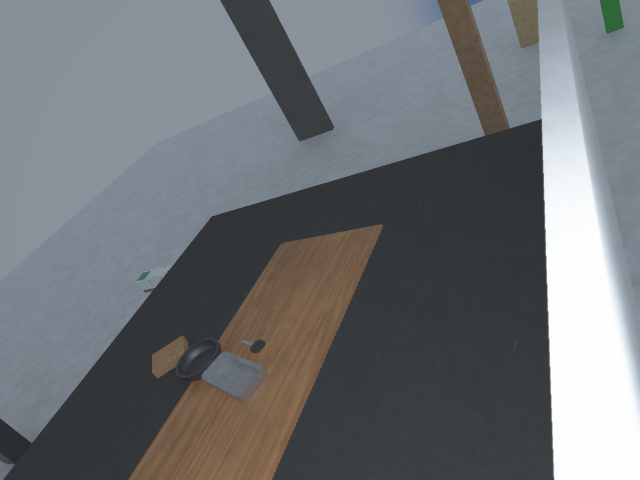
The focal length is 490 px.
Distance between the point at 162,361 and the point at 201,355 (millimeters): 75
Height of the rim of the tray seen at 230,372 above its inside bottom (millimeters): 14
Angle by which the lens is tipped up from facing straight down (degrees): 63
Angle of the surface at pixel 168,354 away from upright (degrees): 87
